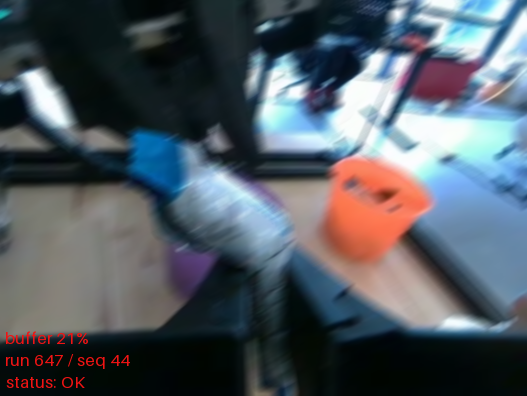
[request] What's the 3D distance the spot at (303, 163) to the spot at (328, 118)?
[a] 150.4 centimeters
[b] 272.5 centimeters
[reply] b
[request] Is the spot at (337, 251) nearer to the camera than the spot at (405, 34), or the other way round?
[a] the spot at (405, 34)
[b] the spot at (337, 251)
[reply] b
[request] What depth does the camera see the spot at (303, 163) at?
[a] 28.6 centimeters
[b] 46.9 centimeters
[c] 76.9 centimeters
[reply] c
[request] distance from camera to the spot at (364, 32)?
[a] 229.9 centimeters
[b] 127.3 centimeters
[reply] a
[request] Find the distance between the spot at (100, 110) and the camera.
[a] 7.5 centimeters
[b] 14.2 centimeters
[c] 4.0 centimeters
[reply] b
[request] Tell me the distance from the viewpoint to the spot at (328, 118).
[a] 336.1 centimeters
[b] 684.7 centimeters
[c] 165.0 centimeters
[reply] a
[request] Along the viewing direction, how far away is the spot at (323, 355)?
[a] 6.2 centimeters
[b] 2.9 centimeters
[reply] a
